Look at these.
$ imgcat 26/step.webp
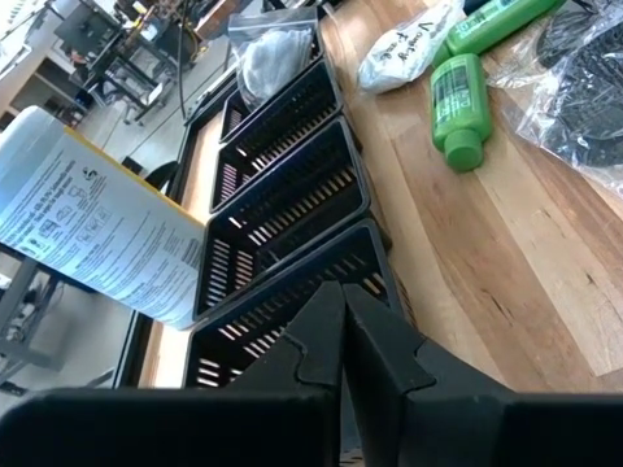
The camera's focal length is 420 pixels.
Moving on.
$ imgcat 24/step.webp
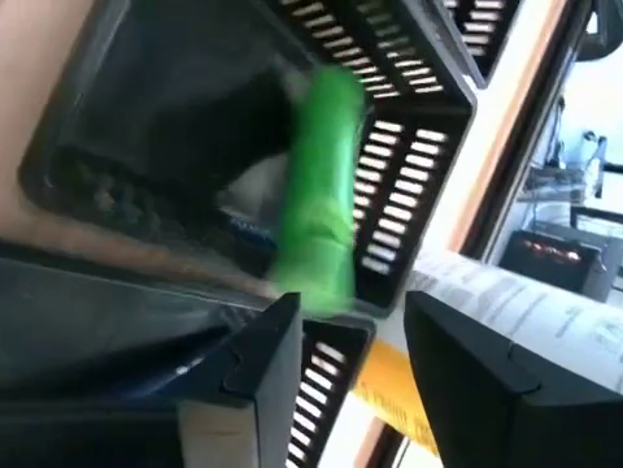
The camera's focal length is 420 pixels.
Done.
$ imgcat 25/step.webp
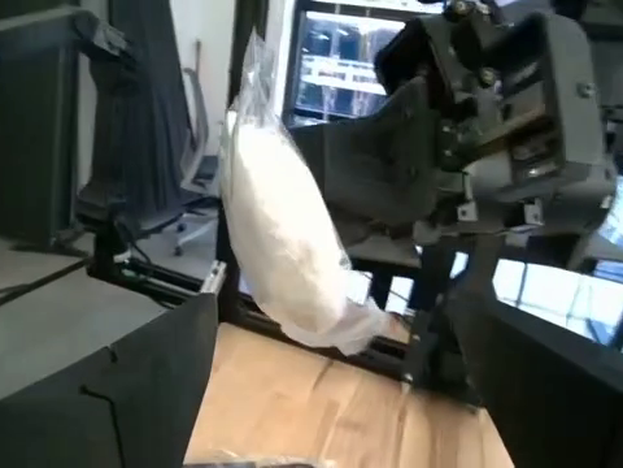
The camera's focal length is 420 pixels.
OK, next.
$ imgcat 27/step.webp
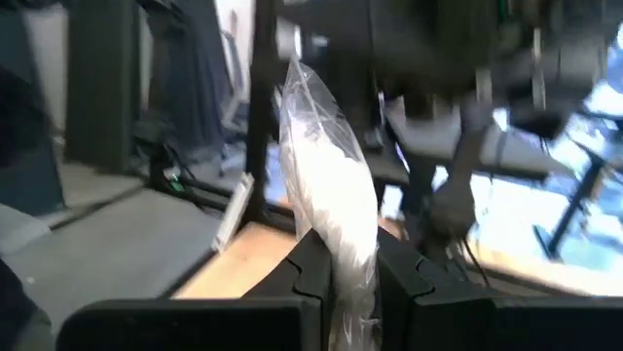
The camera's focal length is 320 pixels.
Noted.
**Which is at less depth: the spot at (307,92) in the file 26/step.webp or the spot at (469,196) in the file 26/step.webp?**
the spot at (469,196) in the file 26/step.webp

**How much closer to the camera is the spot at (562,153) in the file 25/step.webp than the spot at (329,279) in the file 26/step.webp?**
5.1 inches

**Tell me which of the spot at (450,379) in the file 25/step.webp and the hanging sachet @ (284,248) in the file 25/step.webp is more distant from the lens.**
the spot at (450,379) in the file 25/step.webp

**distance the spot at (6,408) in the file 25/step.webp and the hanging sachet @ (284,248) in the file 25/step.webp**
~3.3 inches

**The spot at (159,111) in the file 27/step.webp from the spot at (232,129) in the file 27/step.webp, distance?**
~80.1 inches

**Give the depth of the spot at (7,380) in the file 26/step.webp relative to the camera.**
~130.9 inches

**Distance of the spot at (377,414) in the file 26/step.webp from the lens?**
~2.8 inches

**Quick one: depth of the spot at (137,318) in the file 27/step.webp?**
~1.3 inches

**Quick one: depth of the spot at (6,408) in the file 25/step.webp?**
~1.5 inches

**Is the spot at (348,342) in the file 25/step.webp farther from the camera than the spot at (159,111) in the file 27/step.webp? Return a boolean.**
false

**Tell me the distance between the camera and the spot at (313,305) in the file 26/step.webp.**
~3.5 inches

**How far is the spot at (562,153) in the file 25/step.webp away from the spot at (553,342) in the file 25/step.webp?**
~3.1 inches

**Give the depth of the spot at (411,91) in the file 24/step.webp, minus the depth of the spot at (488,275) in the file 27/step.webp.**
-14.7 inches

